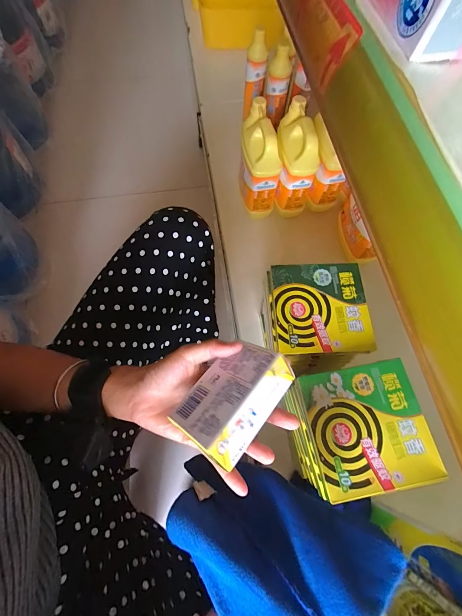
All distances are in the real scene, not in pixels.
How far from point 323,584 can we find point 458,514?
0.593 metres

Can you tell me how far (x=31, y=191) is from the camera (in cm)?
93.0

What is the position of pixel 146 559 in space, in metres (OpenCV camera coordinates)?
(-0.104, 0.308, 0.358)

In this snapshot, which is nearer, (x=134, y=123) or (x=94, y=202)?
(x=94, y=202)

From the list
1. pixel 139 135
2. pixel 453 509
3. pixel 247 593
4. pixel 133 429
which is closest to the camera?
pixel 247 593

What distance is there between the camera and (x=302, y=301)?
431 mm

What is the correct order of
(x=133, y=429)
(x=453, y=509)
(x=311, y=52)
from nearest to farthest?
1. (x=311, y=52)
2. (x=133, y=429)
3. (x=453, y=509)

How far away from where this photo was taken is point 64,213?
0.966 m

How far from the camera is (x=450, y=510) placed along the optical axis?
1.986 feet

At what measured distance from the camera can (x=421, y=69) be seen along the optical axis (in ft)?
0.479

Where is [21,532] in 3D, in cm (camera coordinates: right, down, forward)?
(-14.7, 15.8, 20.5)

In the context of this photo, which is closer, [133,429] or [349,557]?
[349,557]

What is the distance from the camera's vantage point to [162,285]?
0.406 meters

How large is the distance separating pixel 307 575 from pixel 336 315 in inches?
11.65

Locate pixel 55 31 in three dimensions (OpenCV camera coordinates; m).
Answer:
(-0.679, -1.073, 1.134)

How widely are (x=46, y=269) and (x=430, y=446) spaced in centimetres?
98.9

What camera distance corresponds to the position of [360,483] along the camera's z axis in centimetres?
32.7

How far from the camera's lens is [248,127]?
2.002 feet

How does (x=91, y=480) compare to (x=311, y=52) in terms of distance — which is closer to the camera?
(x=311, y=52)

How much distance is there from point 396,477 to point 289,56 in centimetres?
85.4

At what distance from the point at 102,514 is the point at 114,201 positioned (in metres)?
0.910

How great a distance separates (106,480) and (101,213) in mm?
860

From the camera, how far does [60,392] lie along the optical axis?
299 millimetres
